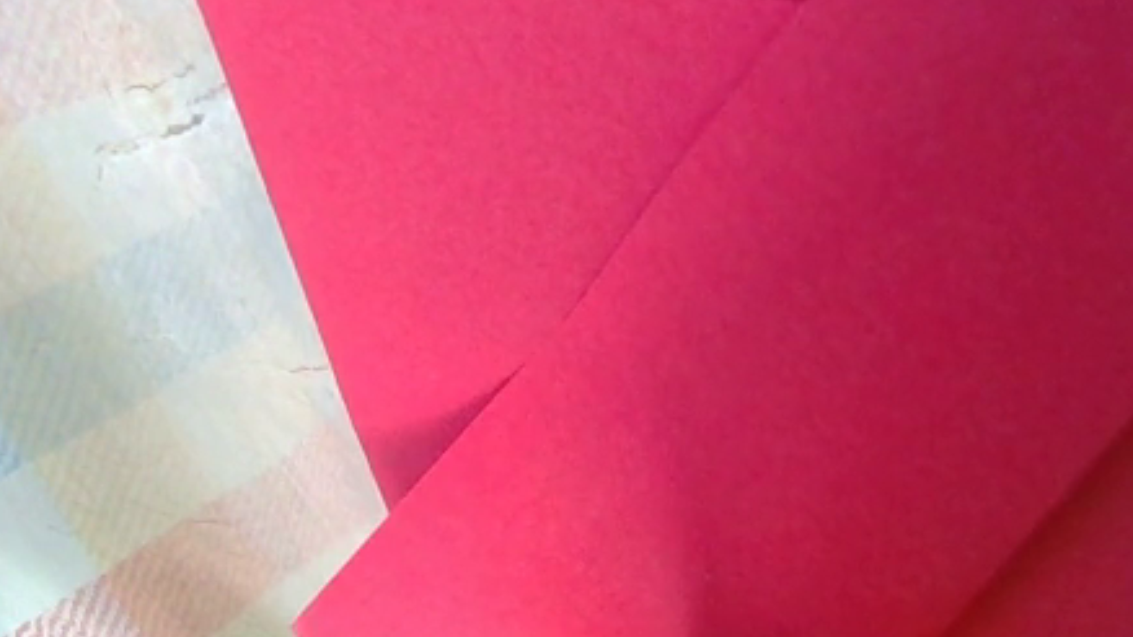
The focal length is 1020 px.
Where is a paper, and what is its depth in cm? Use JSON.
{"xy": [1004, 167], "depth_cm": 4.8}
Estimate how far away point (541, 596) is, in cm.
8.9
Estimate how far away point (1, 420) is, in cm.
21.7
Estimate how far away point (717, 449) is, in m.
0.069
